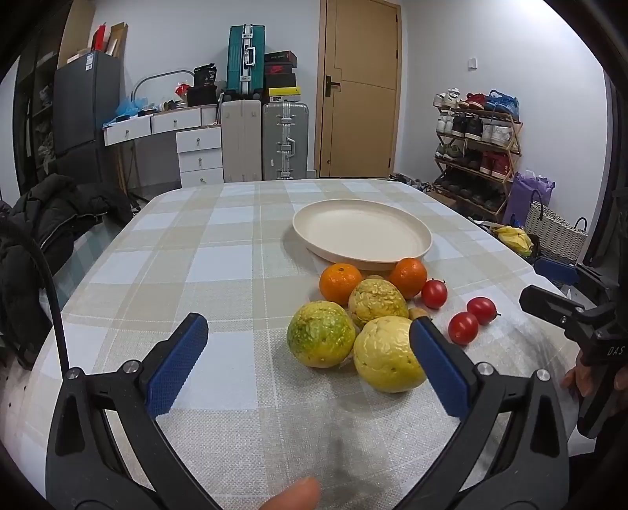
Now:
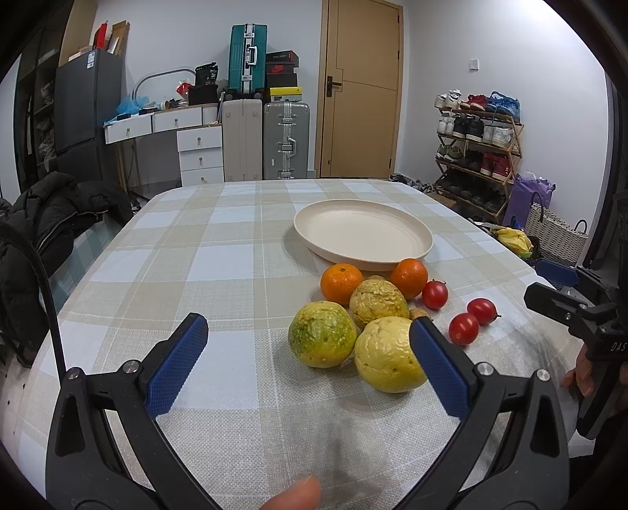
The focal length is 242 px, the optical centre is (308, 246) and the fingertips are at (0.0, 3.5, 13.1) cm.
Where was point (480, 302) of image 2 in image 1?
[479, 301]
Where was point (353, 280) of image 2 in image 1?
[352, 280]
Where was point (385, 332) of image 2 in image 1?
[384, 332]
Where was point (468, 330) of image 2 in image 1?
[467, 329]
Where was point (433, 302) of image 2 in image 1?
[433, 301]
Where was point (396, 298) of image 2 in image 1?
[395, 298]
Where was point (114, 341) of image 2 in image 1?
[114, 342]
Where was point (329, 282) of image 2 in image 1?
[328, 282]
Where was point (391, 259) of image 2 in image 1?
[390, 259]
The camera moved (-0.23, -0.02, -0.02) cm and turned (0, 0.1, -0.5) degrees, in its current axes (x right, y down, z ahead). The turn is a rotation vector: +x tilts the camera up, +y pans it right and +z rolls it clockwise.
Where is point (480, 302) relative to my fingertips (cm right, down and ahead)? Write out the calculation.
Same point in image 1: (479, 301)
Lens distortion: too large to triangulate
Estimated depth ≈ 23.4 cm
Right of the camera ≈ 21.0 cm
Down from the camera ≈ 6.9 cm
Offset = (right, down, depth) − fingertips = (21.0, 6.9, 23.4) − (0.0, 3.5, 13.1) = (21.0, 3.4, 10.3) cm
If I closed now, would that point be between the fingertips? no
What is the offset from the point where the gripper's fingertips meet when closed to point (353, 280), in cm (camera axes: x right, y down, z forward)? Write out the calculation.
Same point in image 1: (352, 280)
Lens distortion: small
Without the rotation = (352, 280) rotated by (0, -0.1, 0.5) degrees = (351, 280)
Parallax in x = 351 − 353 = -2 px, too small to triangulate
Estimated depth ≈ 26.6 cm
Right of the camera ≈ 5.1 cm
Down from the camera ≈ 3.9 cm
Offset = (right, down, depth) − fingertips = (5.1, 3.9, 26.6) − (0.0, 3.5, 13.1) = (5.1, 0.4, 13.5) cm
If I closed now, would that point be between the fingertips? no
